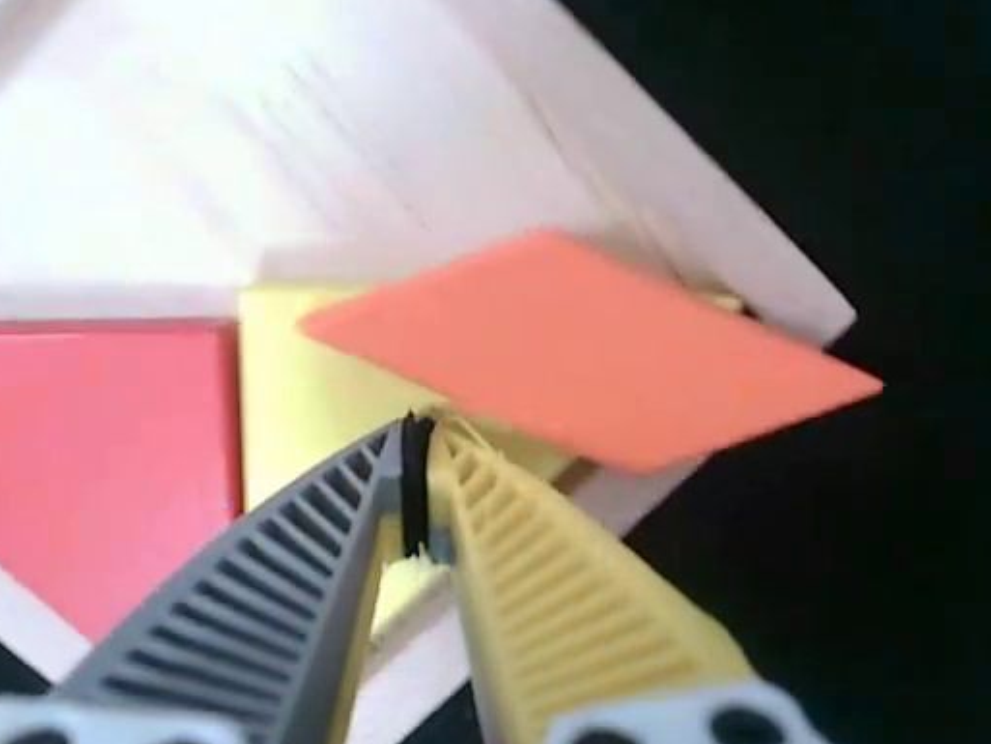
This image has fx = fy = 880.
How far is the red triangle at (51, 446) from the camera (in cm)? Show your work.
Actual size ≈ 4.3 cm
Edge pixels: (49, 331), (54, 610)
Size in pixels = sqrt((54 - 49)^2 + (610 - 331)^2) = 279 px
Distance from the camera = focal length * actual size / size in pixels = 880 * 4.3 / 279 = 13.6 cm
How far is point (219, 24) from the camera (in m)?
0.120
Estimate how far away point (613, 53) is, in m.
0.120
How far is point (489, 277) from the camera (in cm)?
12.2
